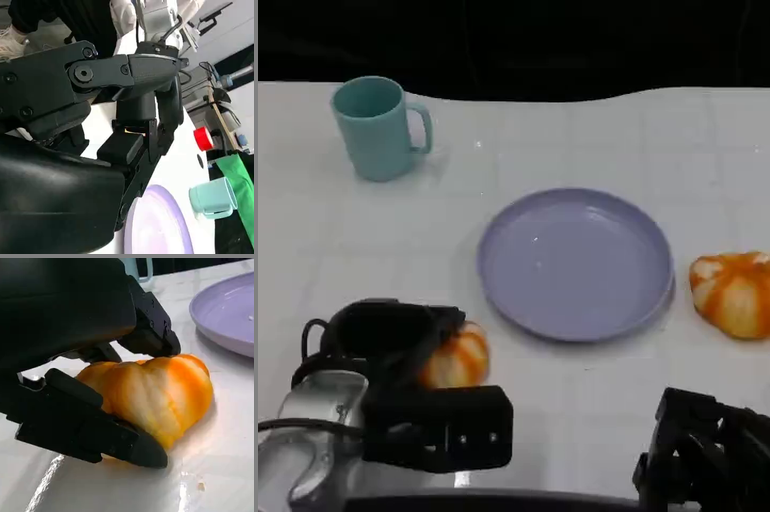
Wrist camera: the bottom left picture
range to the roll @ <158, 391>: 115 millimetres
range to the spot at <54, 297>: 64 millimetres
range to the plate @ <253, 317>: 211 millimetres
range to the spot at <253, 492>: 94 millimetres
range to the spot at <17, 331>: 59 millimetres
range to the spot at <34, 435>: 83 millimetres
